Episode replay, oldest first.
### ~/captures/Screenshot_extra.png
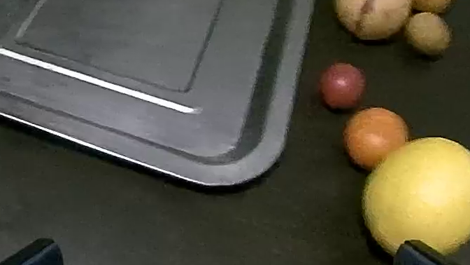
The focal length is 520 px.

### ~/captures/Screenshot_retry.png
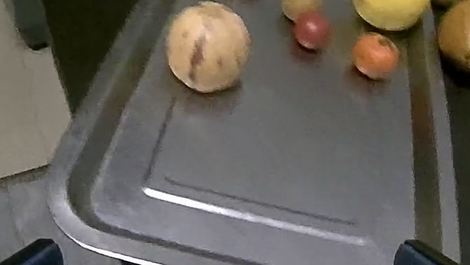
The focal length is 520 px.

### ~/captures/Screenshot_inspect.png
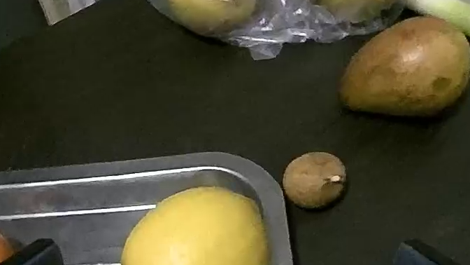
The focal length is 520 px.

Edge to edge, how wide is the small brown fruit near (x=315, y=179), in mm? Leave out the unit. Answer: 30
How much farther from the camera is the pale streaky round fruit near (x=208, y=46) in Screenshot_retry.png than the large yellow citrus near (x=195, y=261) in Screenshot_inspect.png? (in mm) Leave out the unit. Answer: 105
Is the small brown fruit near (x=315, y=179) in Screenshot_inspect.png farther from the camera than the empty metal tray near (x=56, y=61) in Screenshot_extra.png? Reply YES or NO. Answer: NO.
